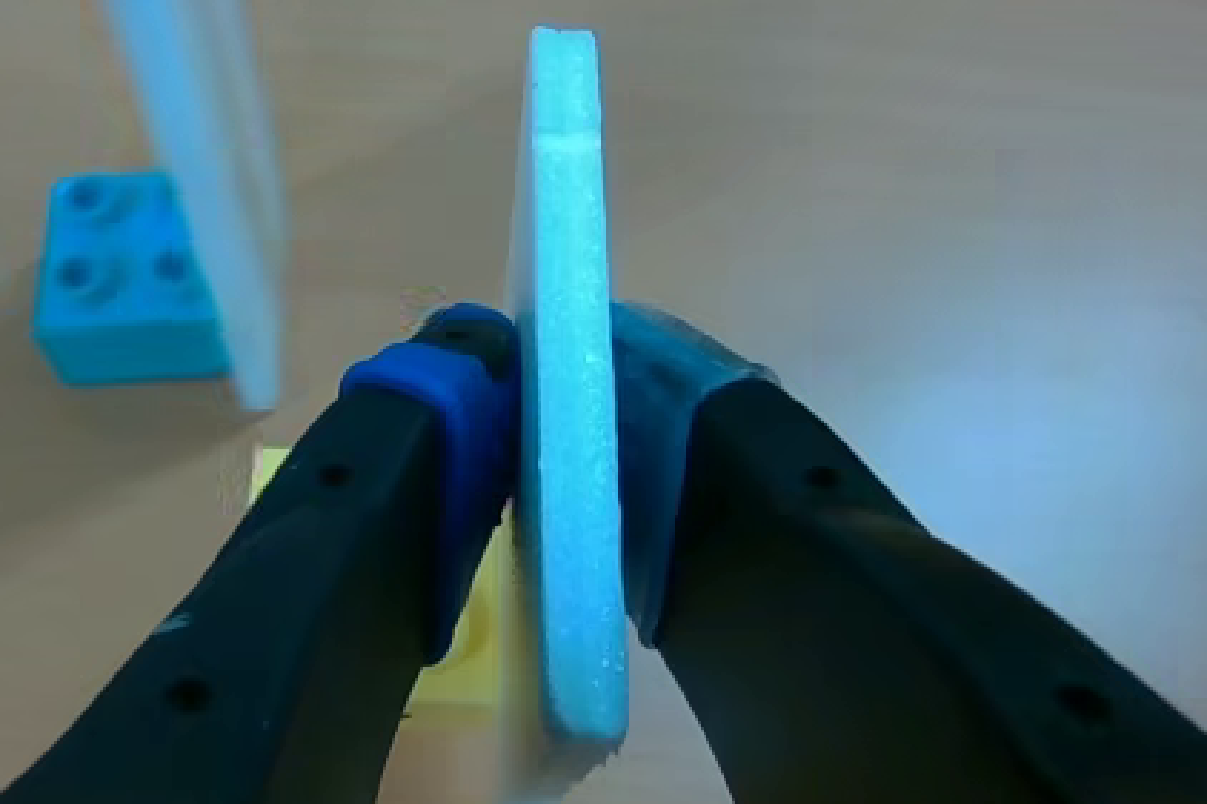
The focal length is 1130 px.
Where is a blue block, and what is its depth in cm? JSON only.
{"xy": [127, 278], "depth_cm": 18.0}
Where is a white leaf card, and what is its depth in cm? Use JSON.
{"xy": [567, 230], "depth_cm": 10.0}
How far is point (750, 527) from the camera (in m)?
0.090
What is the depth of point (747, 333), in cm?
20.1
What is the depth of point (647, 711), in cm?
16.8
